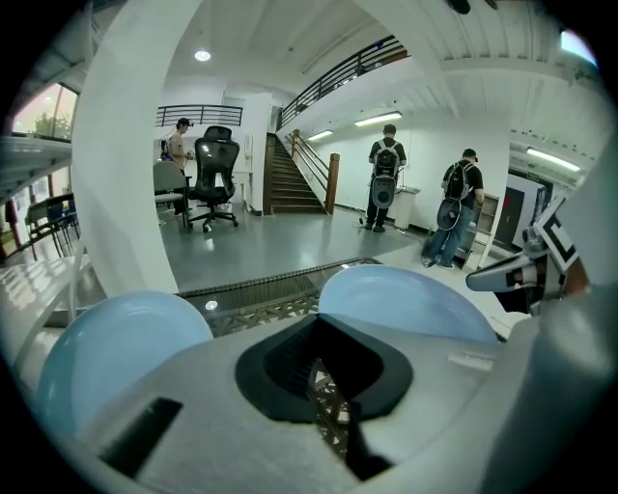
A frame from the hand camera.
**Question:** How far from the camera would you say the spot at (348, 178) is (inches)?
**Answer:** 158.1 inches

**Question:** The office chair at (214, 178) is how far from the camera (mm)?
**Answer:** 1329 millimetres

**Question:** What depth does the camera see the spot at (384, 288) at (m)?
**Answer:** 0.238 metres

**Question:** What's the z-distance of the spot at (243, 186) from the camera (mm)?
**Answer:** 2975 millimetres

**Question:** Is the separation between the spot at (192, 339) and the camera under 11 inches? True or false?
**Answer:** True

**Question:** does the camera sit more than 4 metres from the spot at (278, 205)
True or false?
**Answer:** False

